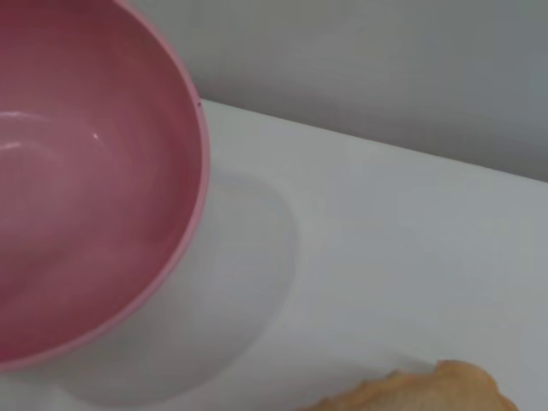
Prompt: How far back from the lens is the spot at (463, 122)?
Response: 14.1 inches

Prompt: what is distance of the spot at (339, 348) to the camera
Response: 10.6 inches

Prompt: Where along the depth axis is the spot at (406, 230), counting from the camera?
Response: 12.6 inches

